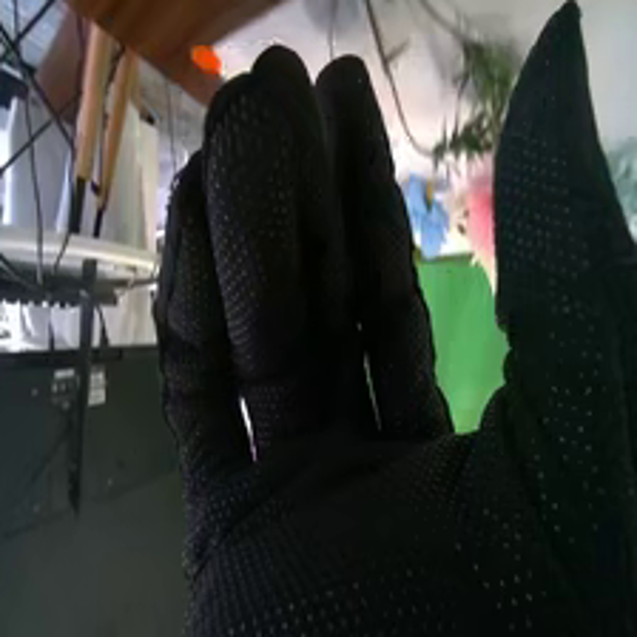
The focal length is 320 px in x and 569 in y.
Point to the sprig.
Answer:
(484, 103)

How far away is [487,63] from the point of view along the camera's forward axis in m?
0.153

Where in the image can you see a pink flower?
[482, 220]

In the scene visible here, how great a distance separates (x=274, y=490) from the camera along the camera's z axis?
81mm

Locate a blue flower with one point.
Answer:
[425,217]
